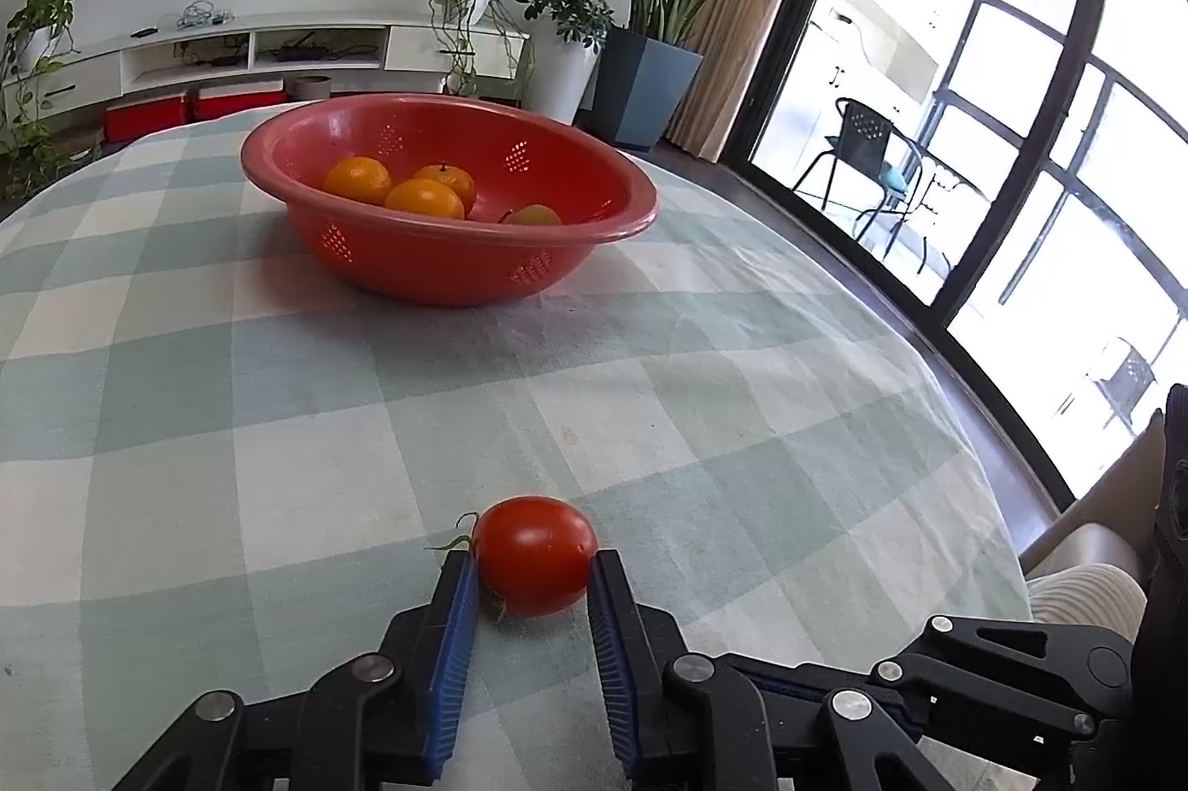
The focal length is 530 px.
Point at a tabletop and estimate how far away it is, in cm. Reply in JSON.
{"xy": [205, 417], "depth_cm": 15.2}
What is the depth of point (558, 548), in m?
0.122
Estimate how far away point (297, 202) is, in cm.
15.3
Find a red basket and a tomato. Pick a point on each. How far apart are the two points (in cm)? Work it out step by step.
Red basket: at (455, 262), depth ≈ 18.0 cm
Tomato: at (536, 553), depth ≈ 12.1 cm
Difference in the image plane ≈ 9.3 cm
Depth difference = 18.0 − 12.1 = 5.9 cm
Distance = √(difference in the image plane² + depth difference²) = √(9.3² + 5.9²) = 11.0 cm
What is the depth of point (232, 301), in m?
0.192
